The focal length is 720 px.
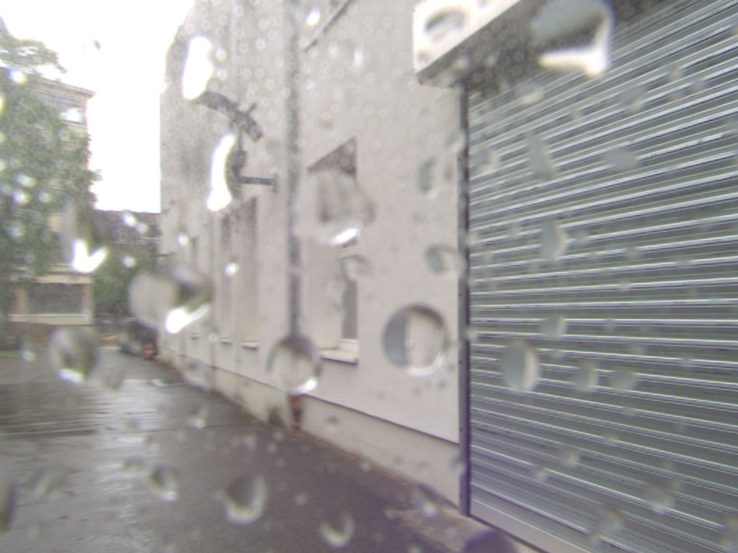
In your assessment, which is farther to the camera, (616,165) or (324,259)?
(324,259)

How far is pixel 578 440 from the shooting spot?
14.0 feet

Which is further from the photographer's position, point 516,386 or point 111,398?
point 111,398

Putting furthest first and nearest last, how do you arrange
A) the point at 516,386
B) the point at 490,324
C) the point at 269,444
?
1. the point at 269,444
2. the point at 490,324
3. the point at 516,386

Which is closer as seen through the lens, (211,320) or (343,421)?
(343,421)

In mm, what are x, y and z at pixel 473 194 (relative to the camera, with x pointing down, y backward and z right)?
(-584, -5463, 779)

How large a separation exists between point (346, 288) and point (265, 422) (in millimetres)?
2618

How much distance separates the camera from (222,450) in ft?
27.2

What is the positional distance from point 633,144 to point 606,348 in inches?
42.3

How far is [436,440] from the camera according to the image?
5.97 m

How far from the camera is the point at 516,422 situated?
4857 mm

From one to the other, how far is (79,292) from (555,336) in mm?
64912

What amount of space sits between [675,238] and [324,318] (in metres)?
6.10

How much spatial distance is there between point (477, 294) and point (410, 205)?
1.38 meters

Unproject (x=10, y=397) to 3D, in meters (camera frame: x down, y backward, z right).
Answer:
(2.34, -14.29, -7.22)

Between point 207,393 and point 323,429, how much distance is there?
5.82m

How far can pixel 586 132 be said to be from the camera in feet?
14.0

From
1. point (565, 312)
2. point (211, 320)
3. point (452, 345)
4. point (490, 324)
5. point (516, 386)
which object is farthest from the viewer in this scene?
point (211, 320)

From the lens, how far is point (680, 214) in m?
3.59

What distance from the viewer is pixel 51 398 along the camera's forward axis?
1398 centimetres

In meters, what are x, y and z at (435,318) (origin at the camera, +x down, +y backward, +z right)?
(0.34, -5.98, 0.55)

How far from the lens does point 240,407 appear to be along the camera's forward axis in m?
12.1

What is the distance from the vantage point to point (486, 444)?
17.1ft
